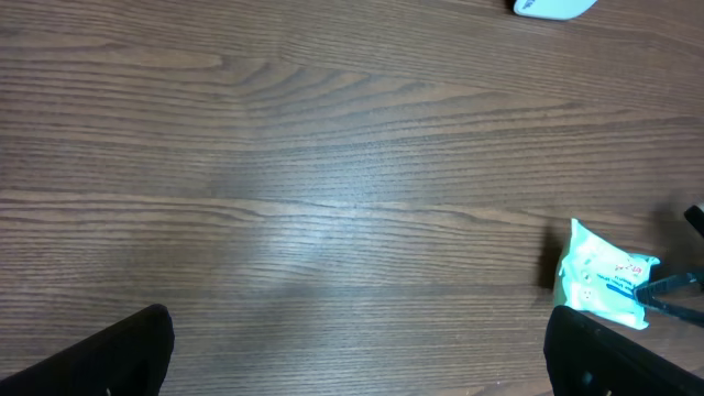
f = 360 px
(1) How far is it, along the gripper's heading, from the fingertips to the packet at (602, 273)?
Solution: 20.2 centimetres
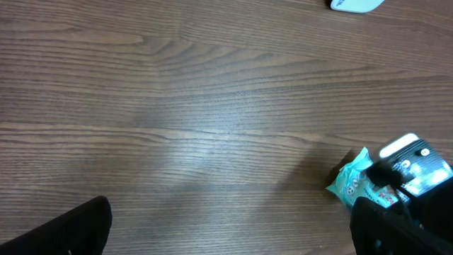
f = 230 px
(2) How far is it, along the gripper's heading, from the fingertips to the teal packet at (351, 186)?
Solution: 18.1 centimetres
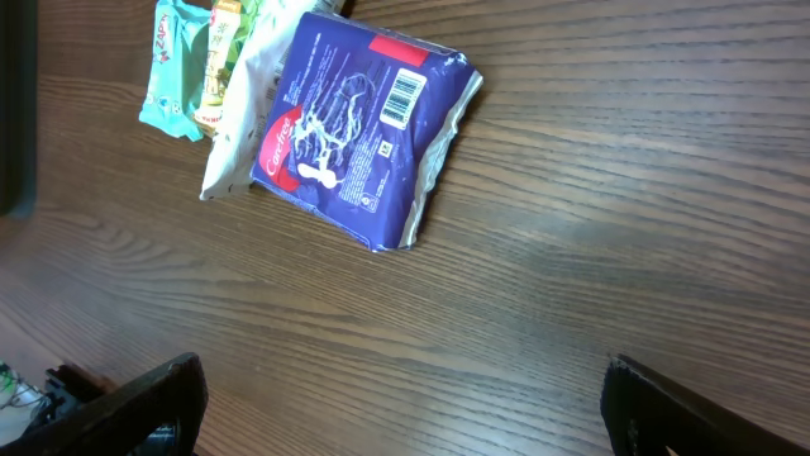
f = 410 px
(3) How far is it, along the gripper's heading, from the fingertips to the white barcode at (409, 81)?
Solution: 17.9 centimetres
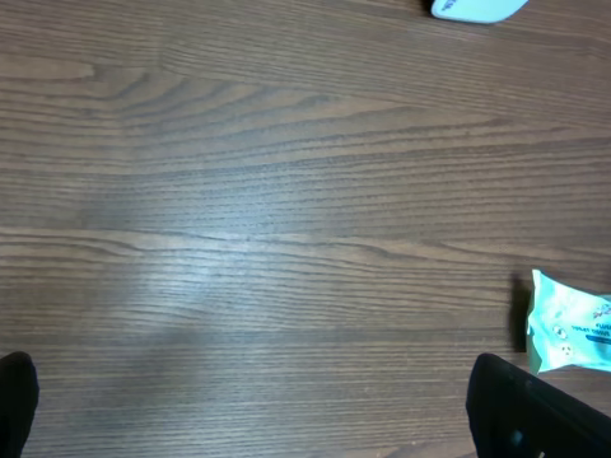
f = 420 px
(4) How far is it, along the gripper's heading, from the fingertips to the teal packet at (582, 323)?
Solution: 21.9 centimetres
